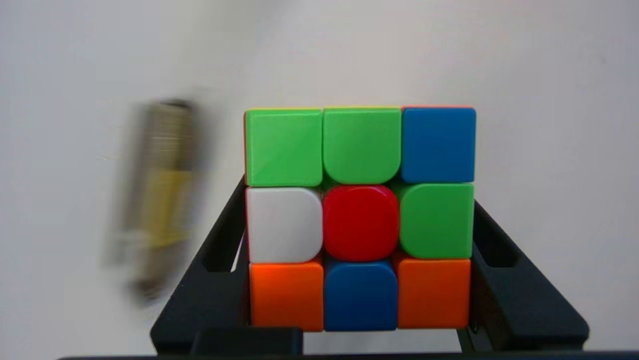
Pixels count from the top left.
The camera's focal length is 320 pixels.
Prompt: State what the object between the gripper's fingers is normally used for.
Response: Solving as a colour-matching puzzle

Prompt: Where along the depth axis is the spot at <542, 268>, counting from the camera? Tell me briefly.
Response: The spot at <542, 268> appears at a camera distance of 18.1 centimeters.

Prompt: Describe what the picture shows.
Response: A black gripper holds a colourful puzzle cube with green, blue, white, red and orange stickers or tiles facing the camera, while a blurry, yellowish-brown elongated object lies on the pale surface to the left.

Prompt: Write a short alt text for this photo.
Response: A scrambled puzzle cube is held between two black gripper fingers above a pale surface.

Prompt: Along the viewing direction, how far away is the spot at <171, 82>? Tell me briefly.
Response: Seen from the camera, the spot at <171, 82> lies at a depth of 21.5 centimeters.

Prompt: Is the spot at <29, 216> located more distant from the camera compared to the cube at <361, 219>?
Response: yes

